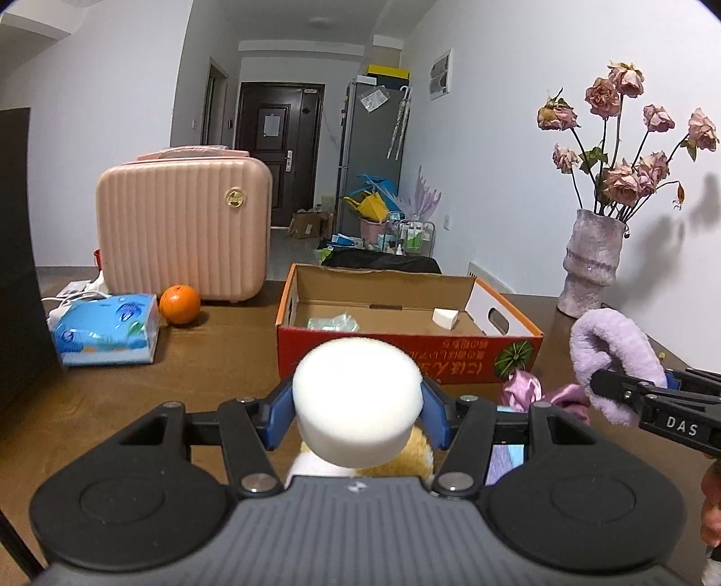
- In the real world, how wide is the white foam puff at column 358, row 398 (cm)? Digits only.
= 5.0
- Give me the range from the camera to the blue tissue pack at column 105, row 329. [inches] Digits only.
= 12.7
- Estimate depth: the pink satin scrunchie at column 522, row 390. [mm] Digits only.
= 313
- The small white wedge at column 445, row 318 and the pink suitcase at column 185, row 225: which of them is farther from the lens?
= small white wedge
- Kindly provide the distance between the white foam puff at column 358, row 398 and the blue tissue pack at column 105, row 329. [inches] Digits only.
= 14.4
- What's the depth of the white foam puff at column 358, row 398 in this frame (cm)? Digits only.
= 12.1
